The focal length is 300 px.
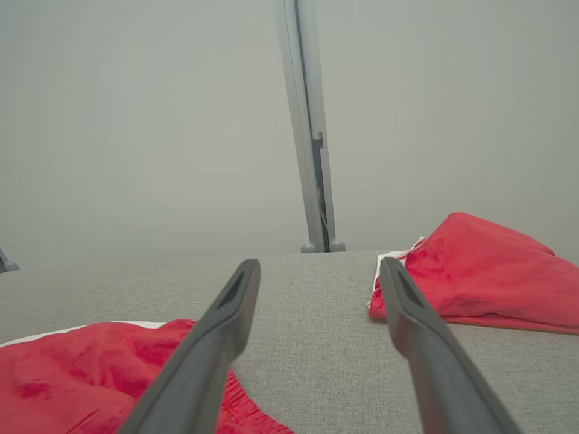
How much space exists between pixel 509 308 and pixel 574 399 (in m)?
0.079

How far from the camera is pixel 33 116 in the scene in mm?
717

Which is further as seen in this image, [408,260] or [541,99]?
[541,99]

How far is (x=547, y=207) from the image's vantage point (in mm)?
602

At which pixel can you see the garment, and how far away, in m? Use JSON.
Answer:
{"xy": [69, 367], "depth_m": 0.280}

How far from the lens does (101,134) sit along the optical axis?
0.717 metres

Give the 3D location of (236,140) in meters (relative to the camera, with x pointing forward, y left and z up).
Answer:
(0.682, 0.120, 0.173)

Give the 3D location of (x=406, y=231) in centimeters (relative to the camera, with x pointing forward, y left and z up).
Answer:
(70.2, -28.3, -3.6)

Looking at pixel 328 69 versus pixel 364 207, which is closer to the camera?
pixel 328 69

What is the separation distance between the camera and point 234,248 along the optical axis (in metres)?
0.793

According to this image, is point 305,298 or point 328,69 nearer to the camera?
point 305,298

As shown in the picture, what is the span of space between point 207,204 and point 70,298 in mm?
360

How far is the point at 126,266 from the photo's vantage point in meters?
0.527

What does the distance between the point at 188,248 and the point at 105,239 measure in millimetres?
232

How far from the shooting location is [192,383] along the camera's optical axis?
0.206 feet

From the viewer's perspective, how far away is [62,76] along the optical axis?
0.670 meters

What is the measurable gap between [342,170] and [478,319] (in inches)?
18.33

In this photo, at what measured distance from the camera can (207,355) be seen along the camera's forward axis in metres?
0.070
